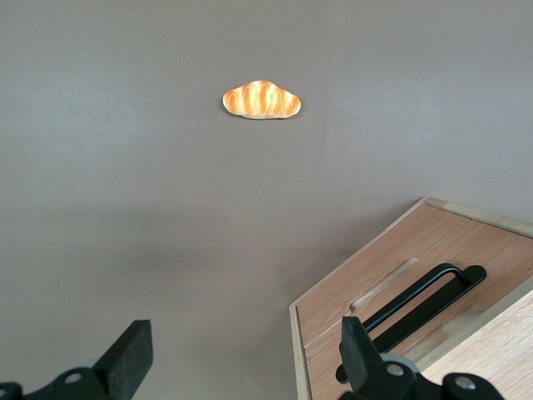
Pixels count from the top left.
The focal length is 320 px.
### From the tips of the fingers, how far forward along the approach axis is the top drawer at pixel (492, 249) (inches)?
Close to 8.0 in.

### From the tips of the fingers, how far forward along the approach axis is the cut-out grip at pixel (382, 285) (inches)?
Close to 11.4 in.

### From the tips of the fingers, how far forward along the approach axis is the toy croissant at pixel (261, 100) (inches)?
Close to 16.5 in.

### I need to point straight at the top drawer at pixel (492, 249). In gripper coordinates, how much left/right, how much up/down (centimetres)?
It's 27.2 cm right and 3.3 cm down in the gripper's frame.

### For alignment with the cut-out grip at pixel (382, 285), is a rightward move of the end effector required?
Yes.

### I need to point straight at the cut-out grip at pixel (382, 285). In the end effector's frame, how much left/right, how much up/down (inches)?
Go 7.1 in right and 4.5 in down.

